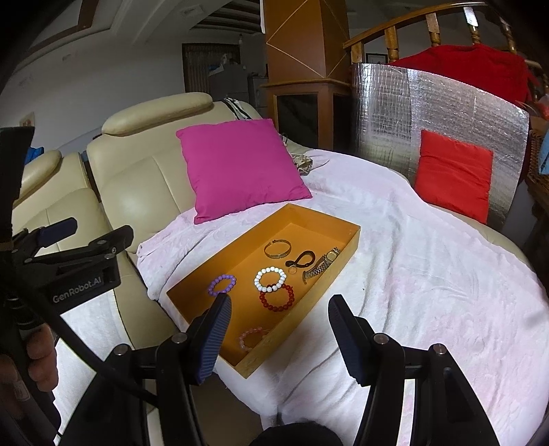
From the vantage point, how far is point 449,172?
2.184 feet

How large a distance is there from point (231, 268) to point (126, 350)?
38.9cm

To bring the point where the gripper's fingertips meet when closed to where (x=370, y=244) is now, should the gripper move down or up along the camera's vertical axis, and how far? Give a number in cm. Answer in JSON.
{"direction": "up", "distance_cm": 2.8}

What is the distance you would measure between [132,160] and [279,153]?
0.557 m

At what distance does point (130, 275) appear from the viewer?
500 millimetres

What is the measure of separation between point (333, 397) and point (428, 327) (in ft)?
0.672

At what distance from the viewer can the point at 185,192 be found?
0.654 metres

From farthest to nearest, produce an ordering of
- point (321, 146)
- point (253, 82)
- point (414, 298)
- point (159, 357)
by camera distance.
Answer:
1. point (253, 82)
2. point (321, 146)
3. point (414, 298)
4. point (159, 357)

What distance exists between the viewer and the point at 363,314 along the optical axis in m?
0.326

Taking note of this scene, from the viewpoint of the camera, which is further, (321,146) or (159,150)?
(321,146)

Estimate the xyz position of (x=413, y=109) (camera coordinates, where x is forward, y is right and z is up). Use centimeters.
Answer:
(74.0, 68.0, 66.4)

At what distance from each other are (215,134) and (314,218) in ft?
1.484

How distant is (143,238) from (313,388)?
2.075ft

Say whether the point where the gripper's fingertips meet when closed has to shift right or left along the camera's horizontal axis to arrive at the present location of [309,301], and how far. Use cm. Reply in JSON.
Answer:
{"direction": "right", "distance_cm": 5.0}

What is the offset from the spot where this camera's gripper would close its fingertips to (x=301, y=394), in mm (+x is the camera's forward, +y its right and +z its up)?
(119, 33, -186)

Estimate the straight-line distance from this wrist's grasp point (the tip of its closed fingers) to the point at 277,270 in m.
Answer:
0.290

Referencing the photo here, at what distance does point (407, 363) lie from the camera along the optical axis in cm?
6.4

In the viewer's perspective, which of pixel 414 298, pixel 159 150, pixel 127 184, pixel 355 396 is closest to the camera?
pixel 355 396

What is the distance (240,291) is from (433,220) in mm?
612

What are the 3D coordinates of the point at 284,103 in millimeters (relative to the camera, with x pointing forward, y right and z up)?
(1008, 36, 776)

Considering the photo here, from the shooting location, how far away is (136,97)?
259.1 cm

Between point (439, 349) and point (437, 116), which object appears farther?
point (437, 116)

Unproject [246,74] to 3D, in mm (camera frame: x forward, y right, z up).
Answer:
(3457, -668, 3580)

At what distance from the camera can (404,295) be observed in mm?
341

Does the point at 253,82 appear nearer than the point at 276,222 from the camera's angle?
No

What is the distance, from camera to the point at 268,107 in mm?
1070

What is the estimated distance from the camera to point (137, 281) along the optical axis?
0.486 metres
